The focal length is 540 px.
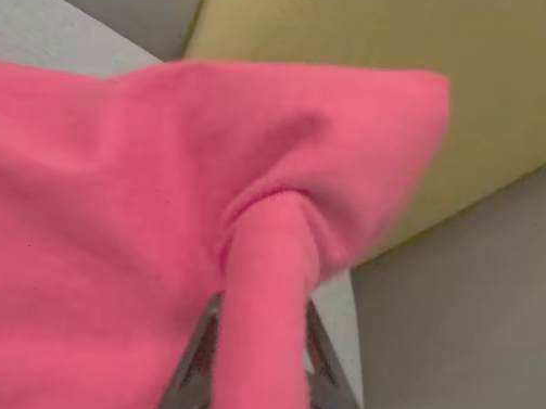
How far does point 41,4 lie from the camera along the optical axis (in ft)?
1.10

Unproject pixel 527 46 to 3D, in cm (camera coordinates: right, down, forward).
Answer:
(18.6, -11.5, 41.2)

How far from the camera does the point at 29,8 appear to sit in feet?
1.06

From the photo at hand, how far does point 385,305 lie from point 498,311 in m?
0.13

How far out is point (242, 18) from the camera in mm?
460

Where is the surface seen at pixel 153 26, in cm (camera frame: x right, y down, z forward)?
(-10.9, -16.1, 50.2)

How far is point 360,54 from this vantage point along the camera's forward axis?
427 millimetres

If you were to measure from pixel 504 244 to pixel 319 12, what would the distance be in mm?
278

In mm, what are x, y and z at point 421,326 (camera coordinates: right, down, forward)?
(154, 126, 550)

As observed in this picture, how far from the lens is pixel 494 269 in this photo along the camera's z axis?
515 millimetres

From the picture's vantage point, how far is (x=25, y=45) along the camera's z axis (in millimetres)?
293

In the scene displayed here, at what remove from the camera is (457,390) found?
0.49 meters

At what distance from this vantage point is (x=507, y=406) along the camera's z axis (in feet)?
1.58

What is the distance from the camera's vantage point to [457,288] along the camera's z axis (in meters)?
0.54

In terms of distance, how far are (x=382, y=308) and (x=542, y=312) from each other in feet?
0.57
